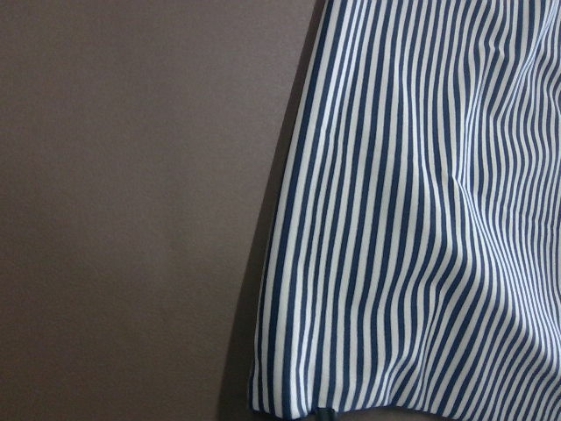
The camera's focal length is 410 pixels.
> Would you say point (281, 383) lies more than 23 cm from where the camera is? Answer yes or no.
No.
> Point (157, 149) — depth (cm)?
15.5
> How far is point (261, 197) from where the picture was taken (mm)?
171
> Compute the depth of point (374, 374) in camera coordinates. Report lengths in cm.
17.6
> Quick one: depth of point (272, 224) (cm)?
17.2
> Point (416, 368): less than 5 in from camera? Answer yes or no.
No.
